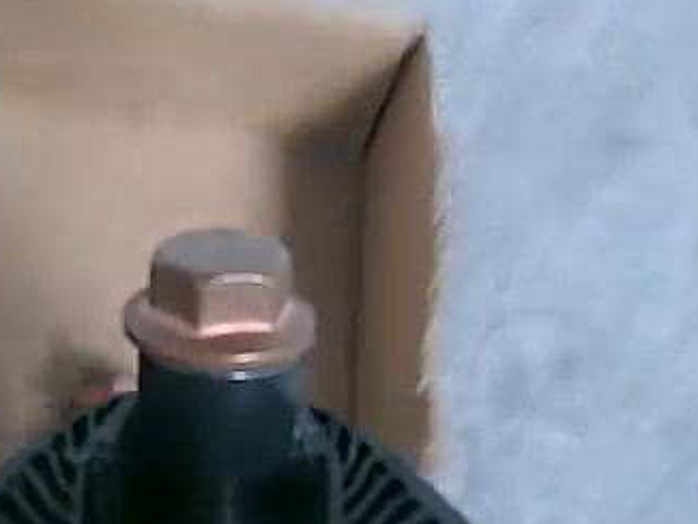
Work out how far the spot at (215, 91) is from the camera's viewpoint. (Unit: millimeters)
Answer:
222 millimeters
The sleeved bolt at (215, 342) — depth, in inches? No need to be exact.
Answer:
4 inches
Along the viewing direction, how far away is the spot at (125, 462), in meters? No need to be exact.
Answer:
0.11 meters
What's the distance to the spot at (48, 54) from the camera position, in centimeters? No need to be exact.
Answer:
21 centimeters
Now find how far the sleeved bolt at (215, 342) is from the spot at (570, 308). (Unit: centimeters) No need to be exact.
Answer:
15 centimeters
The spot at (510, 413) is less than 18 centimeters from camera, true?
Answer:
no
